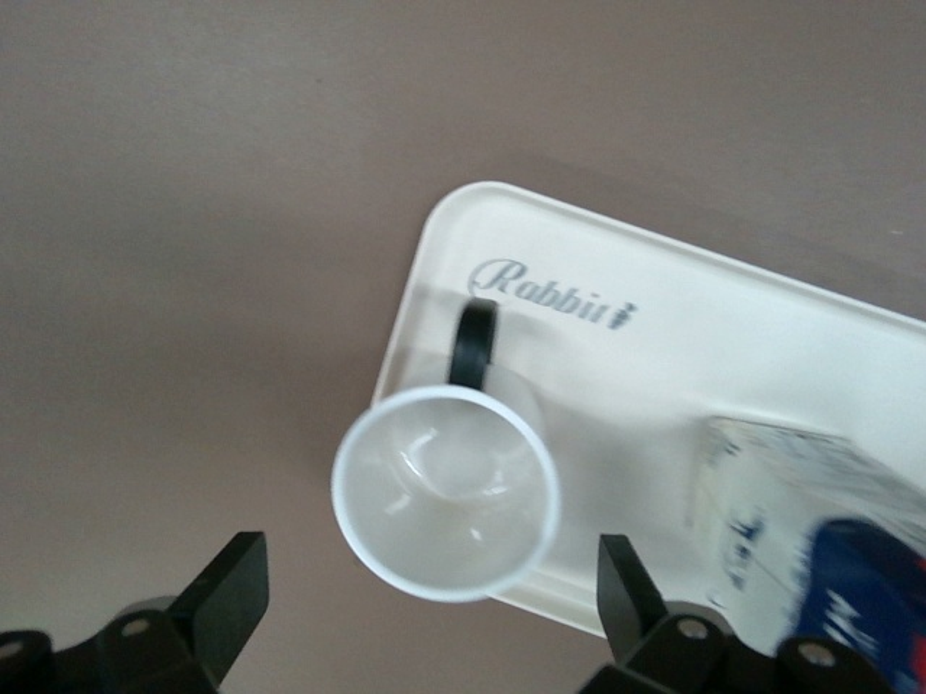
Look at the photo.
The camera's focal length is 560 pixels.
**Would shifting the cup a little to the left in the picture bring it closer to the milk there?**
no

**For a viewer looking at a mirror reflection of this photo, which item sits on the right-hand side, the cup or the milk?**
the cup

